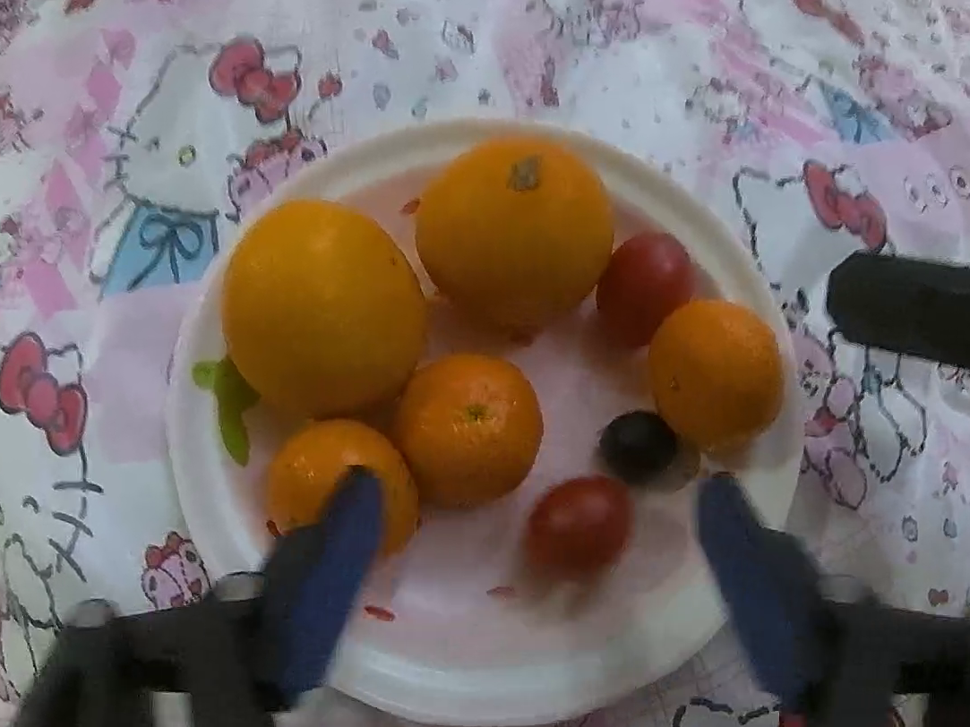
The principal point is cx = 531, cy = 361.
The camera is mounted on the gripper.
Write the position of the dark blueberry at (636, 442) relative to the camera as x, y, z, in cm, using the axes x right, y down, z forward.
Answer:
3.0, 3.2, 16.4
